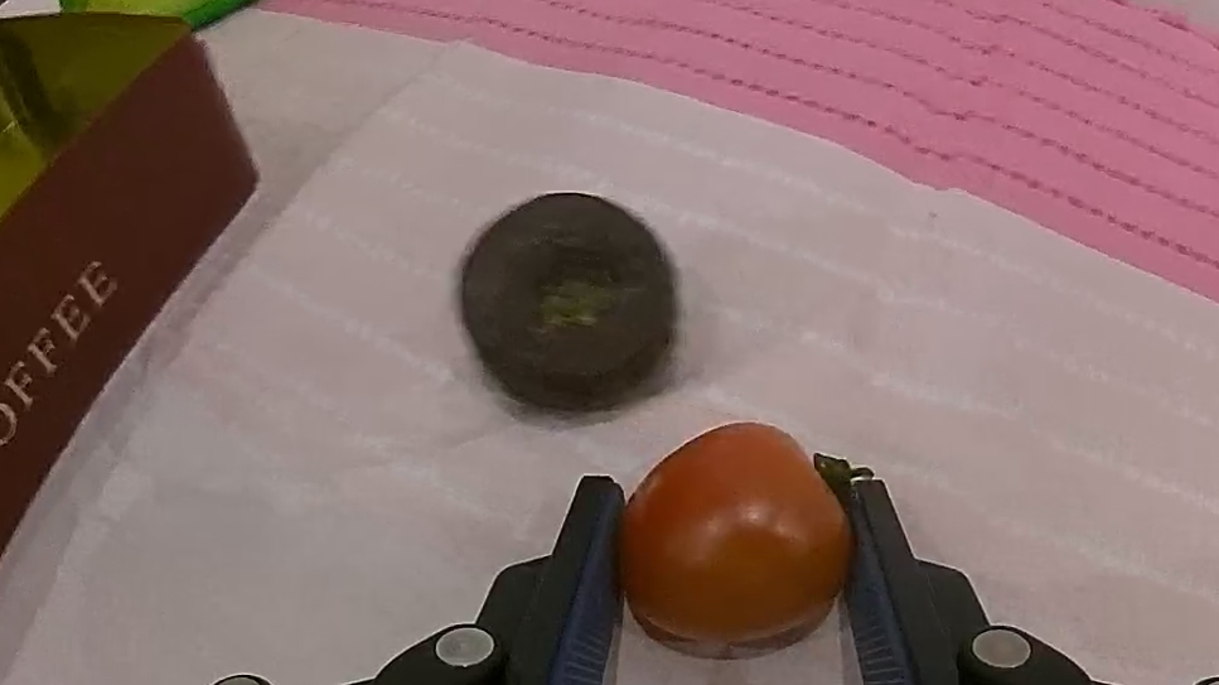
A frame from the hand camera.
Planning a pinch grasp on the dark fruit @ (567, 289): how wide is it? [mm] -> Close to 39 millimeters.
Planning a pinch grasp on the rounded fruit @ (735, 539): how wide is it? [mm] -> Close to 34 millimeters.
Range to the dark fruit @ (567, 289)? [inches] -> Roughly 5.3 inches from the viewpoint.
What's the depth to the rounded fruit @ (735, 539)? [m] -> I'd estimate 0.103 meters.
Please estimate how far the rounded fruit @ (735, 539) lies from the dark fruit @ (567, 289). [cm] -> ~5.4 centimeters
